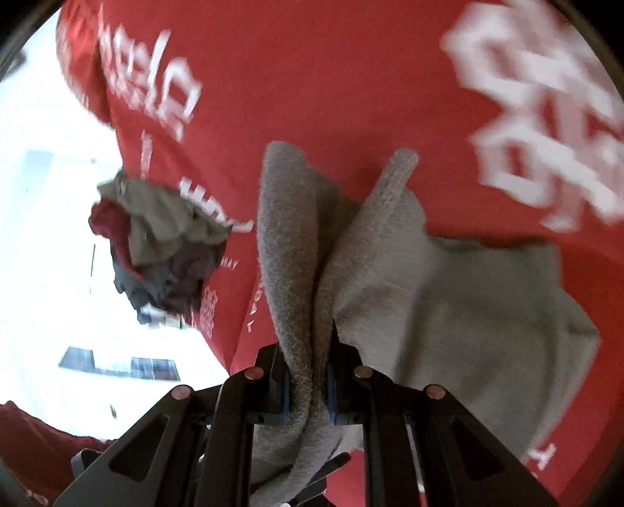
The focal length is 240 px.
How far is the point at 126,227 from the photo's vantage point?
730 millimetres

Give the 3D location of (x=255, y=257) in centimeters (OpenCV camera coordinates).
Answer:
(-13.4, -1.0, 61.9)

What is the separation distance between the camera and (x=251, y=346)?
0.52m

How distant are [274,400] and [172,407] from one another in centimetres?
3.3

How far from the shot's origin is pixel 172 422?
48 mm

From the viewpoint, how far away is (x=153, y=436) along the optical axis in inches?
1.75

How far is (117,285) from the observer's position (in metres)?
0.75

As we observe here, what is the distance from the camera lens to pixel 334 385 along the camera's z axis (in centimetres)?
7.5

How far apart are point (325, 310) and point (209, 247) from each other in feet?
2.65

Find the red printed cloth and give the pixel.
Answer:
[351,78]

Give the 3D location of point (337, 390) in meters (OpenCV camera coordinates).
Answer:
(0.011, 0.044, 0.072)

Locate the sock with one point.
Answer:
(449, 304)

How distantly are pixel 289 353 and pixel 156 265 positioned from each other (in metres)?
0.91

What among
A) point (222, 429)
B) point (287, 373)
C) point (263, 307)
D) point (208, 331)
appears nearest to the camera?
point (222, 429)

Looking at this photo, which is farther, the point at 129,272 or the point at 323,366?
the point at 129,272

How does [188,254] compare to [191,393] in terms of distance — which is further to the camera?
[188,254]

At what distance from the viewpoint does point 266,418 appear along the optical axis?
0.06 meters

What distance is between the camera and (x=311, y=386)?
0.09 metres

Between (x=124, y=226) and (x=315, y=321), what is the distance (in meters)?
0.96
